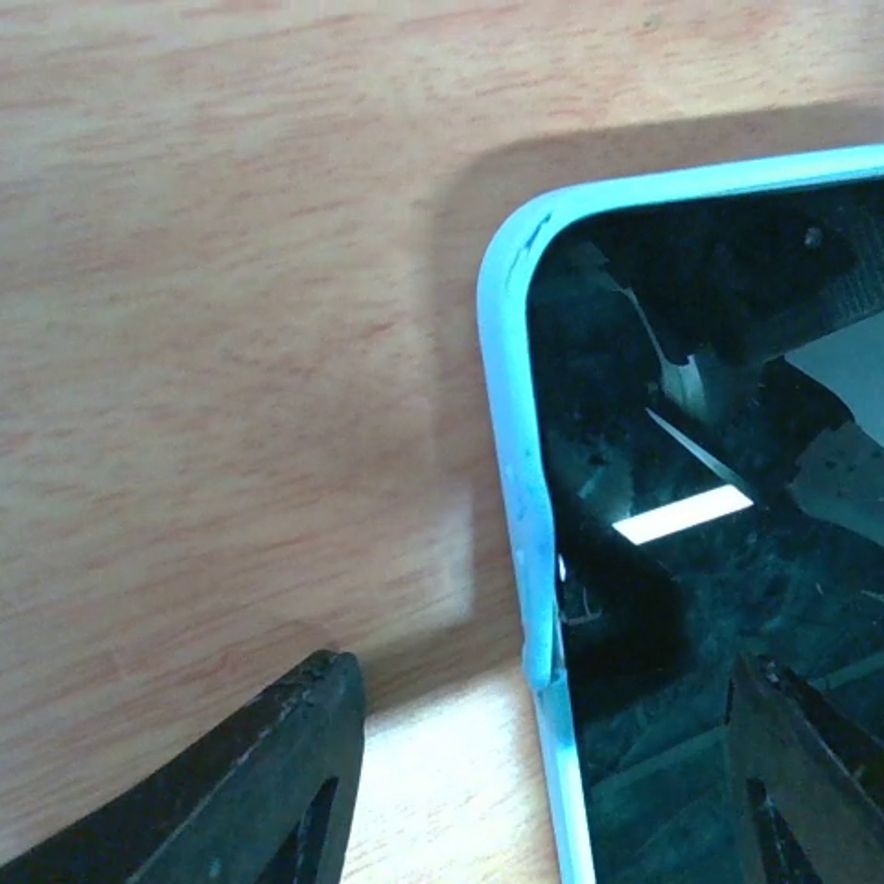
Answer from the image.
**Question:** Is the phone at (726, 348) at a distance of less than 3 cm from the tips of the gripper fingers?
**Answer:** Nope.

